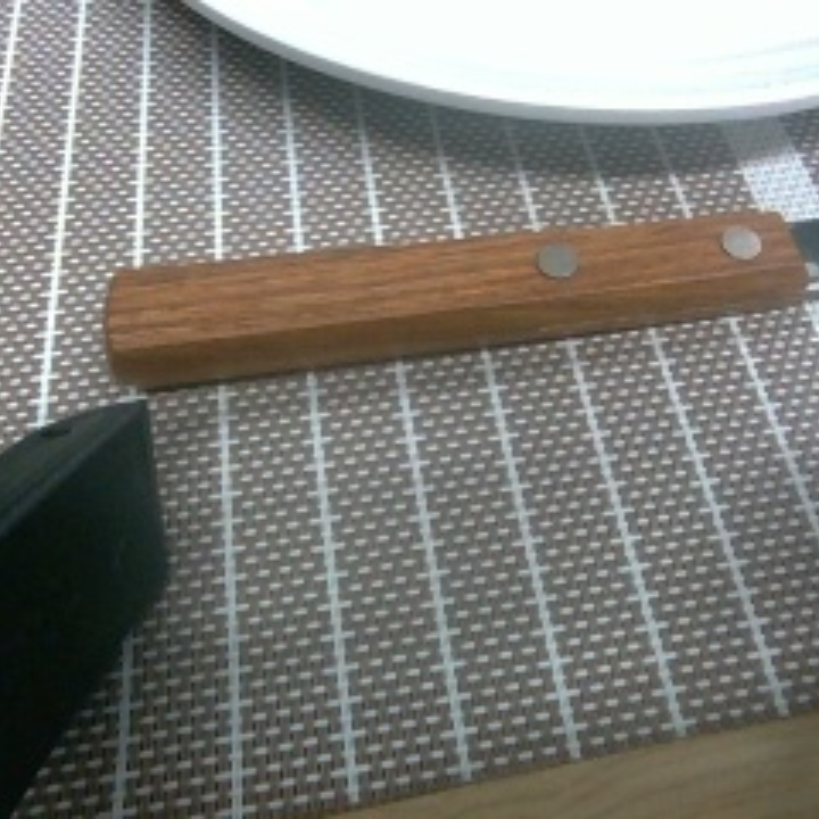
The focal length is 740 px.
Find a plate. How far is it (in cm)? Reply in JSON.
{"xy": [428, 59], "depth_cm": 11.4}
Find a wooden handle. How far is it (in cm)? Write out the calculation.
Location: (281, 315)
Endpoints: (105, 332), (797, 256)
Size in the image = √((797 - 105)² + (332 - 256)²) = 696 px
True size ≈ 9.6 cm
Distance from the camera = focal length × true size / size in the image = 740 × 9.6 / 696 = 10.2 cm
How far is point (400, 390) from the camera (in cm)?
10.6
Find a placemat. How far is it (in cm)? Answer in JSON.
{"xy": [523, 544], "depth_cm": 9.6}
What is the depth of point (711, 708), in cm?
8.7
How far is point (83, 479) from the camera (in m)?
0.071
